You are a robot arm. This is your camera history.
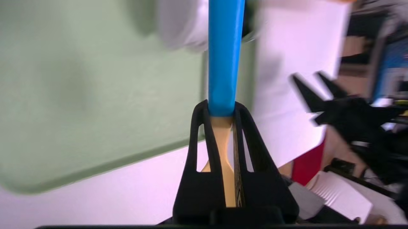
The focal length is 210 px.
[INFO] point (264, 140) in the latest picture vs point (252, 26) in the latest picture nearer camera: point (252, 26) in the latest picture
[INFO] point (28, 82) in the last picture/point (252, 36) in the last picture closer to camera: point (28, 82) in the last picture
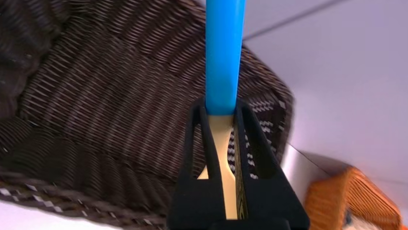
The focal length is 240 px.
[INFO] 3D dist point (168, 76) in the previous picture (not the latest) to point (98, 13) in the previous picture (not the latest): 111mm
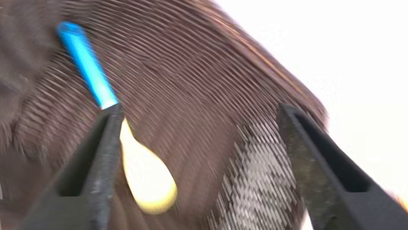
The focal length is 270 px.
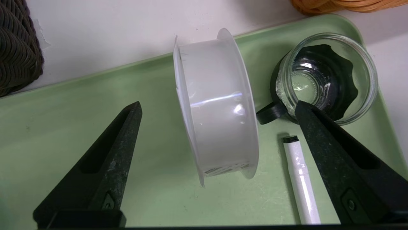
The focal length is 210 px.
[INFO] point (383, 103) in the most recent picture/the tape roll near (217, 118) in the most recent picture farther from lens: point (383, 103) in the most recent picture
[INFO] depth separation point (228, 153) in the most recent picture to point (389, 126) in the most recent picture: 96mm
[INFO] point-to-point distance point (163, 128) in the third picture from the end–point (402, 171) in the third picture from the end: 388mm
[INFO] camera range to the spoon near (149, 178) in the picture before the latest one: 265mm
